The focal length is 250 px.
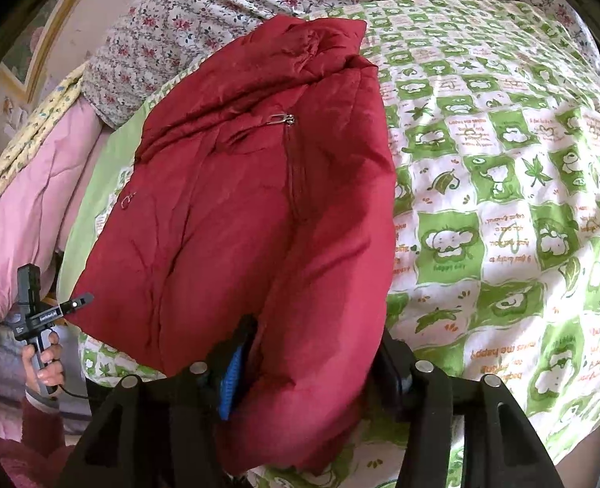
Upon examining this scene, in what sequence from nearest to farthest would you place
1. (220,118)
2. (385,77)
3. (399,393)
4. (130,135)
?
1. (399,393)
2. (385,77)
3. (220,118)
4. (130,135)

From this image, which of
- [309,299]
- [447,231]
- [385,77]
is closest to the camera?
[309,299]

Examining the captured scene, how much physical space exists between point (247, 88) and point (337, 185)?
24.4 cm

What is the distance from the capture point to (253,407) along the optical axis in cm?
7.1

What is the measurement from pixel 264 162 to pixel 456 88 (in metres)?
0.21

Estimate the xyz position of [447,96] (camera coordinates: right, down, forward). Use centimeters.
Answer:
(14.1, -14.6, 17.6)

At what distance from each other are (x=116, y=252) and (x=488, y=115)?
18.93 inches

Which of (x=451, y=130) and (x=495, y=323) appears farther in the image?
(x=451, y=130)

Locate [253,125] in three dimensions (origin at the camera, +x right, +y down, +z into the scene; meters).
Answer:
(-0.050, -0.126, 0.237)

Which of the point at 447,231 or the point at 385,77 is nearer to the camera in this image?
the point at 447,231

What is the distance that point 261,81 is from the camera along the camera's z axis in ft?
0.86

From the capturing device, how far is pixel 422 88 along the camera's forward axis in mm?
197

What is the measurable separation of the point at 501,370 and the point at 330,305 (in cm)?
7.9

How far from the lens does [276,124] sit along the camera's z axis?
0.23m

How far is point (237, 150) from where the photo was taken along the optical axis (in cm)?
23.9

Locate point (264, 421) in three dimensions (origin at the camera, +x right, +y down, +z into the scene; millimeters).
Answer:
(-12, 59, 67)

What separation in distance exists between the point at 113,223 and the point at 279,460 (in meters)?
0.45

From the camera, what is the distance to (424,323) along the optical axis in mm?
105

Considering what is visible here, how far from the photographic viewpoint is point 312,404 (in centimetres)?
7.0

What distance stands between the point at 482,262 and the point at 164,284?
0.843 feet

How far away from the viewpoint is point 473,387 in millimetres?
60

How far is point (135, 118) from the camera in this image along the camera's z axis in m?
0.64
